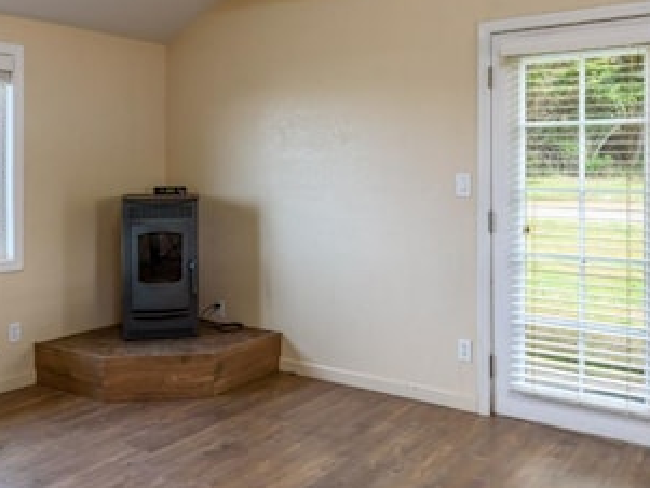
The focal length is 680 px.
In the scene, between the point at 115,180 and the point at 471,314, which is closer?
the point at 471,314

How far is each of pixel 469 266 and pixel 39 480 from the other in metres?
2.28

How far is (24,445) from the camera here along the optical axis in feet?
10.8

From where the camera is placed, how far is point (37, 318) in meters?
4.20

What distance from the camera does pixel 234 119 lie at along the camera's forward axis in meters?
4.50

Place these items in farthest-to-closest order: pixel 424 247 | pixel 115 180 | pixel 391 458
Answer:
pixel 115 180 > pixel 424 247 > pixel 391 458

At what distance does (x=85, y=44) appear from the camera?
13.9 ft

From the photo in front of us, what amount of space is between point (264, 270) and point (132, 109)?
4.83ft

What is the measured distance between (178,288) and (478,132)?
2035mm

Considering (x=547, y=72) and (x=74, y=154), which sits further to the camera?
(x=74, y=154)

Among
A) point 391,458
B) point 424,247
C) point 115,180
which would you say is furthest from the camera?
point 115,180

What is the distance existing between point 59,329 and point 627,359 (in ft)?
10.7

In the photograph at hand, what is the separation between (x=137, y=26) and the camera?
4392 millimetres

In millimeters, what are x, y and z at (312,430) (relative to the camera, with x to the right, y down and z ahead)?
(-71, 910, 3506)

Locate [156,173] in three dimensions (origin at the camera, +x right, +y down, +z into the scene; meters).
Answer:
(-1.23, -0.52, 4.86)

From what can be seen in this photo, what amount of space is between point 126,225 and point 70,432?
4.05 feet

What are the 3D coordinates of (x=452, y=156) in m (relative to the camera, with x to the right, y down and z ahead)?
(0.69, -0.48, 3.67)

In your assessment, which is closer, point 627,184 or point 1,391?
point 627,184

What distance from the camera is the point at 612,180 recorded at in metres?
3.24

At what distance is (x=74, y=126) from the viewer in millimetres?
4259

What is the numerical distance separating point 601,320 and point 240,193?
233 centimetres

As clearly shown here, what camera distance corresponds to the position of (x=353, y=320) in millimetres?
4139

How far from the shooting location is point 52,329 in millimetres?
4284
